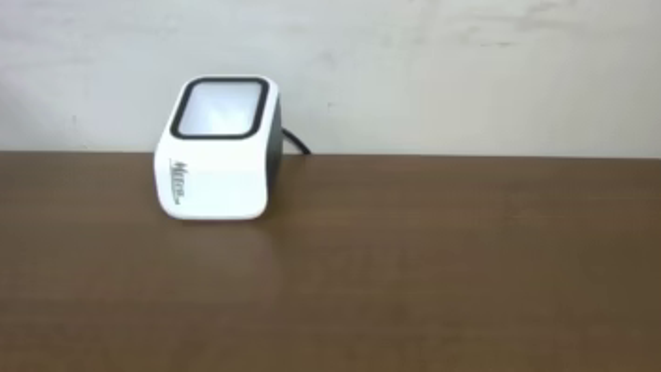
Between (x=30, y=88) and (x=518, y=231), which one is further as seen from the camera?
(x=30, y=88)

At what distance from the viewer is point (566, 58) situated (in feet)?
1.83

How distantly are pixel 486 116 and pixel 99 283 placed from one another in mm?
376

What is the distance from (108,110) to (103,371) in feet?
1.16

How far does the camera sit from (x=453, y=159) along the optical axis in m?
0.61

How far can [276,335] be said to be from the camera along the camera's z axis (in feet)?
1.25

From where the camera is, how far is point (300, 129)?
0.63 metres

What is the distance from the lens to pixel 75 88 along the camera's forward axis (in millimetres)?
648

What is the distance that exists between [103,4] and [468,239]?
0.40m

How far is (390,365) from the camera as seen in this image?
0.35 m

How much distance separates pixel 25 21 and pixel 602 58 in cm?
54.7

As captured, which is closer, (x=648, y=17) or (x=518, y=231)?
(x=518, y=231)

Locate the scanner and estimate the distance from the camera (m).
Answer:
[222, 147], 0.499 m

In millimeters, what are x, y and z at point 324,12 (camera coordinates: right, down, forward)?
(-3, -160, 575)

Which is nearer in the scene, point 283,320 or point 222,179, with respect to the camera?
point 283,320

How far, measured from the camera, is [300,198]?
55.2 centimetres

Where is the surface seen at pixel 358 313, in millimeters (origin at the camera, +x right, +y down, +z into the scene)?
(19, 84, 395)

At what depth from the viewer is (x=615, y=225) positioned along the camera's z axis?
0.47 m
